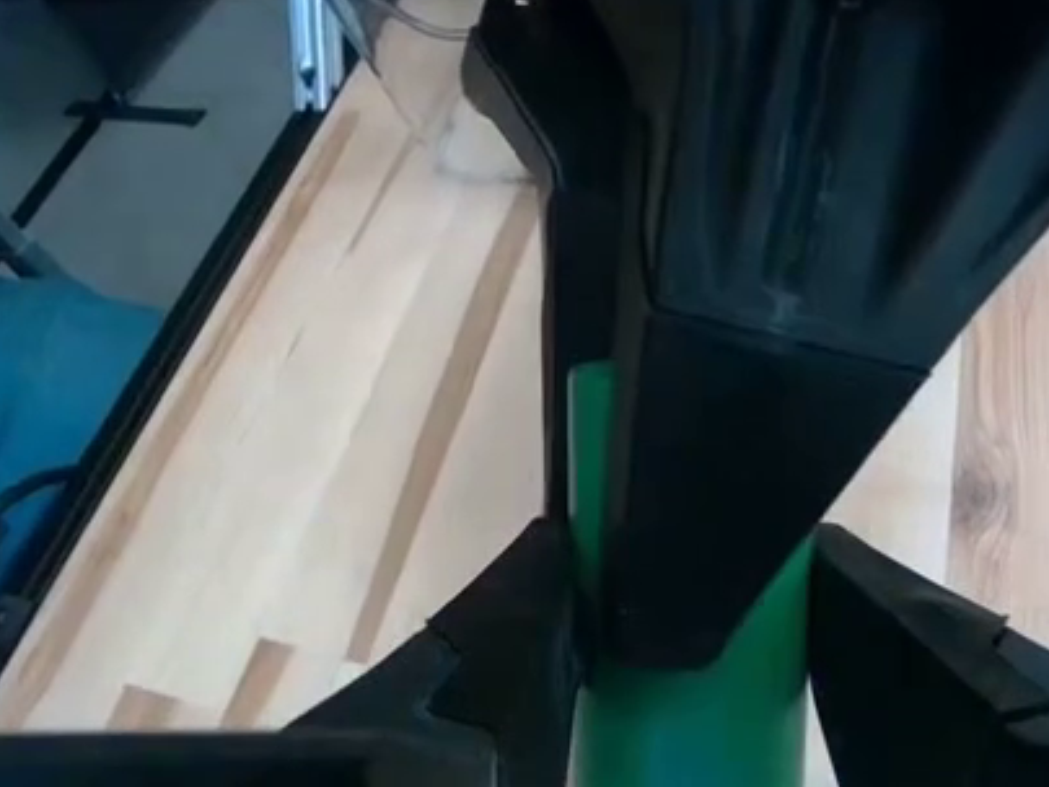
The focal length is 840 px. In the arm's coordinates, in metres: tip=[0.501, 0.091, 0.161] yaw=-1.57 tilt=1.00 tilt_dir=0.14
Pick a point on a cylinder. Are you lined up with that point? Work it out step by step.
Cylinder: at (692, 759)
Spot straight below the gripper: (699, 559)
Error right in the picture ≈ -0.001 m
Error up in the picture ≈ -0.025 m
Picture right, in the arm's axes = (cos(yaw), sin(yaw)) = (cos(-1.57), sin(-1.57)) = (0.001, -1.000)
Picture up, in the arm's axes = (-sin(yaw), cos(yaw)) = (1.000, 0.001)
Move = error right · picture right + error up · picture up = -0.001 · (0.001, -1.000) + (-0.025) · (1.000, 0.001) = (-0.025, 0.001) m
Target = tip + move = (0.501, 0.091) + (-0.025, 0.001) = (0.476, 0.092) m
Distance to move = √((-0.025)² + 0.001²) = 0.025 m
Lined up (within 0.02 m)? 0.025 ≥ 0.02, so no
